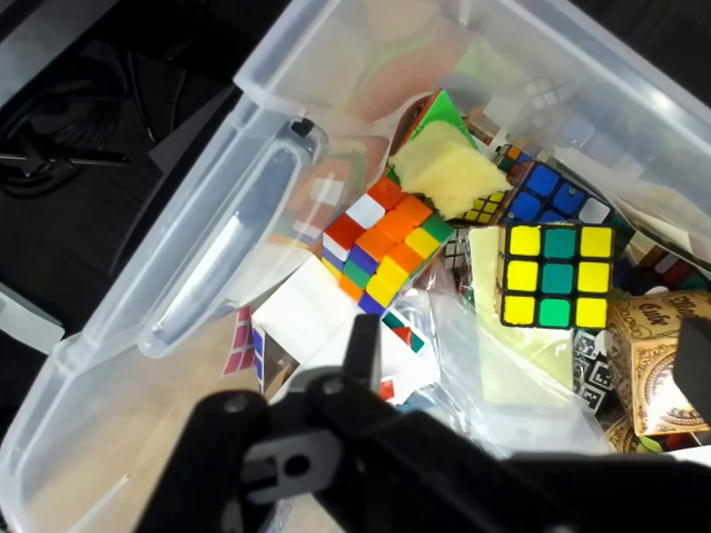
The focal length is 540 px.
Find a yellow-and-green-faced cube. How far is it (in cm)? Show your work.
Position in the image: (554, 261)
Edges: (497, 272), (610, 278)
Size in pixels = √((610 − 497)² + (278 − 272)²) = 113 px
True size ≈ 5.9 cm
Distance = focal length × true size ÷ size in pixels = 540 × 5.9 ÷ 113 = 28.2 cm
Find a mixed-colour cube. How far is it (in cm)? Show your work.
Position in the image: (383, 239)
Edges: (340, 287), (418, 199)
Size in pixels = √((418 − 340)² + (287 − 199)²) = 118 px
True size ≈ 7.7 cm
Distance = focal length × true size ÷ size in pixels = 540 × 7.7 ÷ 118 = 35.2 cm
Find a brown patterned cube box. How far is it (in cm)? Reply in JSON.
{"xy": [646, 317], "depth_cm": 30.0}
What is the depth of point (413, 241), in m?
0.327
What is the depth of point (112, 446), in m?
0.256
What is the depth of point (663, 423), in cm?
29.3
